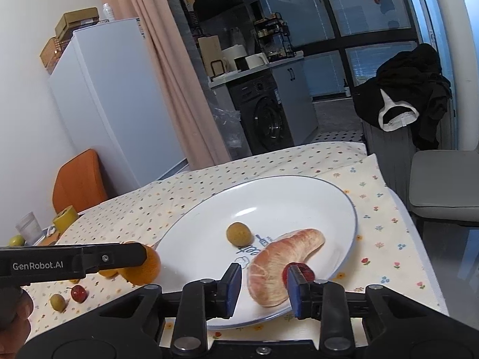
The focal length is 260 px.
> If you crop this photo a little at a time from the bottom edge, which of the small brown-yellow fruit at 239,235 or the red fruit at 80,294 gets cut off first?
the red fruit
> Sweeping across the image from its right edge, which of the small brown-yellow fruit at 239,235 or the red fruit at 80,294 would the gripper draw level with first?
the small brown-yellow fruit
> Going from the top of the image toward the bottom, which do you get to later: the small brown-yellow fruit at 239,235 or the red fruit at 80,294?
the red fruit
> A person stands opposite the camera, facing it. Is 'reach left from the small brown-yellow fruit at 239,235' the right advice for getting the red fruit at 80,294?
no
